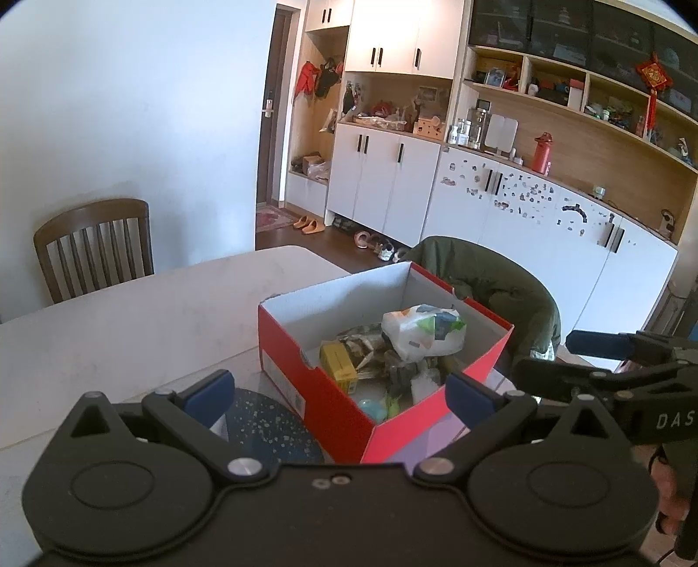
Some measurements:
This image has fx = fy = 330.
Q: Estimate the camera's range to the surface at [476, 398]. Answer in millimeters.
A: 103
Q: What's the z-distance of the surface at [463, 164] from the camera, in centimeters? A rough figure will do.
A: 185
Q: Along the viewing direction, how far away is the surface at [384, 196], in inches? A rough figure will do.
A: 93
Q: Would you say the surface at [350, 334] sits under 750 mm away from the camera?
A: Yes
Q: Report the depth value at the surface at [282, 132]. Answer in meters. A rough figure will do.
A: 2.87
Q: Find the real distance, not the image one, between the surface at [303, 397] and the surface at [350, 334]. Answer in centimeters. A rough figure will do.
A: 14
